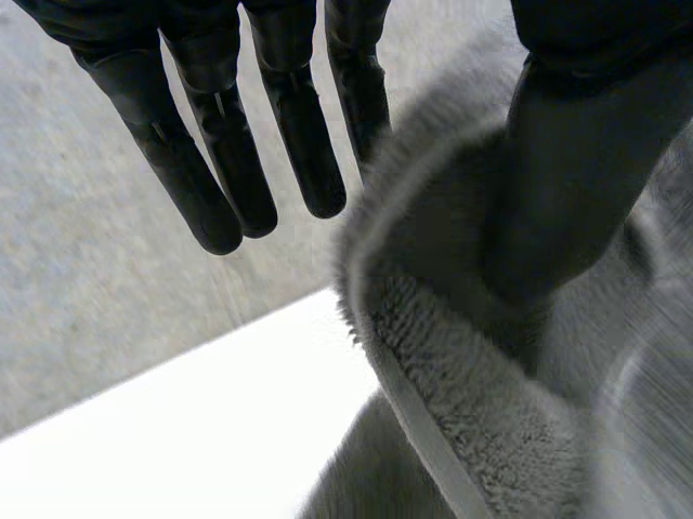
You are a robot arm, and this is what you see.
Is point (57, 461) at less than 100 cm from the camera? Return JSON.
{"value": true}
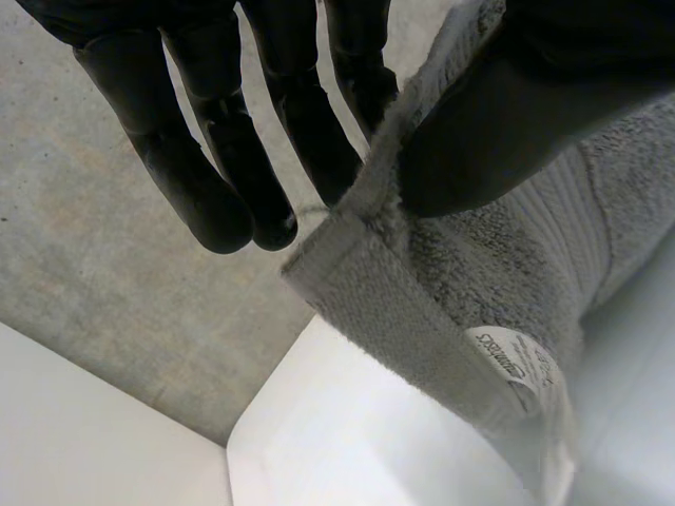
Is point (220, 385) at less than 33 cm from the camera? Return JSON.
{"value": false}
